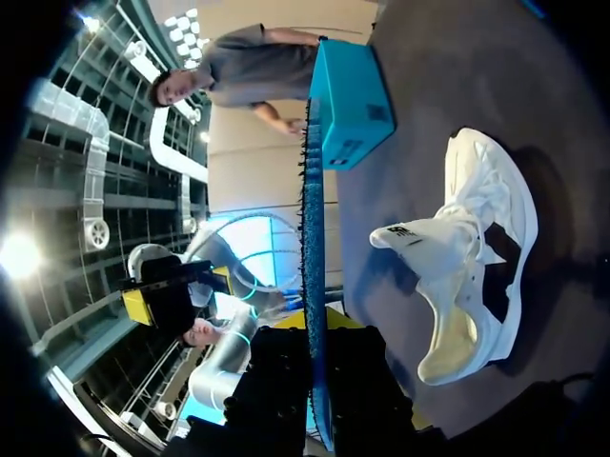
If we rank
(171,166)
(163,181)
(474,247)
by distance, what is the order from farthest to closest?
(163,181) → (171,166) → (474,247)

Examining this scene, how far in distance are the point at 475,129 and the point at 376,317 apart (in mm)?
582

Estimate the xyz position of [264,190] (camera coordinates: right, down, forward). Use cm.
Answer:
(-54.8, -43.8, 195.8)

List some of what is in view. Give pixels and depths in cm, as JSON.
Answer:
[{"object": "insole", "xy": [313, 228], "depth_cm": 8.1}]

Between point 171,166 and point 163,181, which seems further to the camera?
point 163,181

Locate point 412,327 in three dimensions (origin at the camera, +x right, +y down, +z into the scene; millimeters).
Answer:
(208, 207, 378)

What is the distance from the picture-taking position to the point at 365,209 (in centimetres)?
62.2

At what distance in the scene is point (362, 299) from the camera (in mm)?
715

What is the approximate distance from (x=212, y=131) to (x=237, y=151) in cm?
43.4

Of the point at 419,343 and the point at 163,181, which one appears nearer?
the point at 419,343

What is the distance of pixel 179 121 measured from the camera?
156.79 inches

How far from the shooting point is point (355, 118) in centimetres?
36.1

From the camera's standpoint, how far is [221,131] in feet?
5.936

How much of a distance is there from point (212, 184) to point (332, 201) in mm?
1297

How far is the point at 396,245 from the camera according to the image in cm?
13.2

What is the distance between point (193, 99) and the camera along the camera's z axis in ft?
13.676

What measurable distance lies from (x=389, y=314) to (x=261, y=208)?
173.0 centimetres

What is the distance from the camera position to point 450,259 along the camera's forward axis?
128 millimetres
